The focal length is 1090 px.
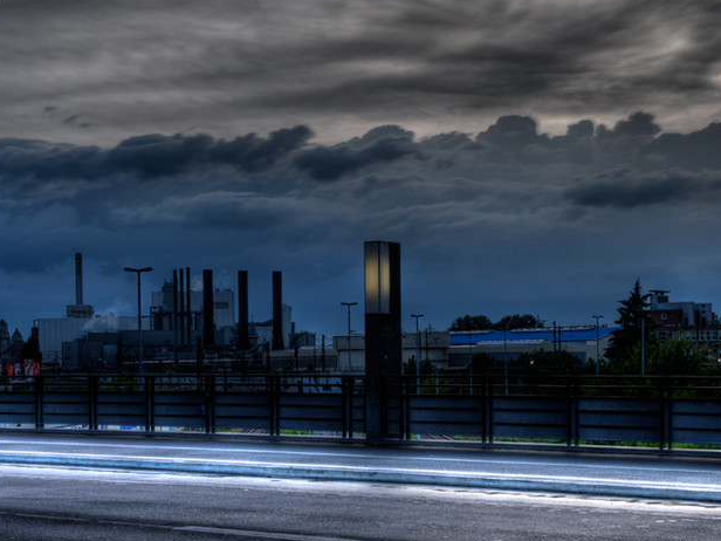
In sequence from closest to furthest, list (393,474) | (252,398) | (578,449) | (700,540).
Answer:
(700,540) < (393,474) < (578,449) < (252,398)

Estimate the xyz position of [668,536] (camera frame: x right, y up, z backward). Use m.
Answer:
(3.07, -2.65, -10.63)

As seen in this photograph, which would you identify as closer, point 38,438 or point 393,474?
point 393,474

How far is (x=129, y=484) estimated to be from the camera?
1658 cm

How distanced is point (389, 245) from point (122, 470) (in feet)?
21.5

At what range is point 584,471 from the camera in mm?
15999

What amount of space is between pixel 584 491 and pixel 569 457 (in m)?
4.22

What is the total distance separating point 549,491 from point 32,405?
18068mm

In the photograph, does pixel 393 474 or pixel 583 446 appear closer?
pixel 393 474

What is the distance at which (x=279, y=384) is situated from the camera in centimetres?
2378

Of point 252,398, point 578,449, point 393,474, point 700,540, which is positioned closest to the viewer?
point 700,540

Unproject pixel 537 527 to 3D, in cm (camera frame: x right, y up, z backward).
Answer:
(187, -272, -1140)

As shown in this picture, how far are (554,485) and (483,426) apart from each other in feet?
19.7

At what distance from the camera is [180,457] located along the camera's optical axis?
64.7 ft

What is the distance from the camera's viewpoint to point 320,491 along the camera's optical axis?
15.1 m

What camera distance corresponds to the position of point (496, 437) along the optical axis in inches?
816

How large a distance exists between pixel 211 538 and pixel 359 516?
6.48 ft

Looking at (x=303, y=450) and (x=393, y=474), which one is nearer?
(x=393, y=474)

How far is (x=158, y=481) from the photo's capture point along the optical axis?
1682 cm

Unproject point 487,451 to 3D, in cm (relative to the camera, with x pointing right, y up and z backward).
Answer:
(232, -330, -1978)

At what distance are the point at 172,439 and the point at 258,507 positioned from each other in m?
11.5

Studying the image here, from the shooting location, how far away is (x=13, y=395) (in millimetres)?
29309

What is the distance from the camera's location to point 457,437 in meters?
21.6
